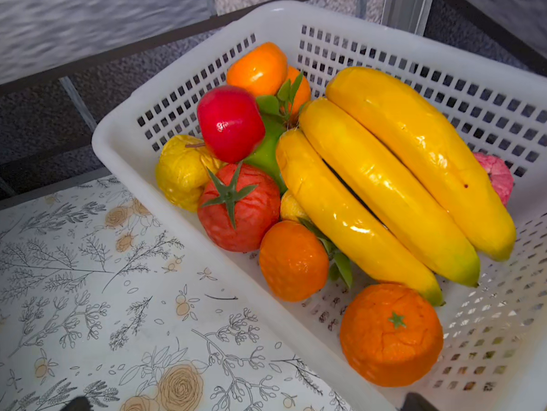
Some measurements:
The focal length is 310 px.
[request] From the camera's point of view, is the point at (86,205) or the point at (486,120) farther away?
[reply] point at (86,205)
[request] Need depth of the fruit basket at (418,46) from the camera. Measure in inches. Just the number.
[reply] 11.8
[request] What is the direct line distance between the point at (486,120) and the fruit basket at (418,46)? Measure in inches. Just the number.
[reply] 3.3
[request] Quick one: depth of the point at (315,360)? Measure in inches. Just the number.
[reply] 6.1
[request] What's the depth of the point at (16,121) in this frame? Measure in inches. Just the number.
[reply] 13.7
[request] does the point at (324,273) sit closer to the lens than the point at (520,20) does
[reply] yes
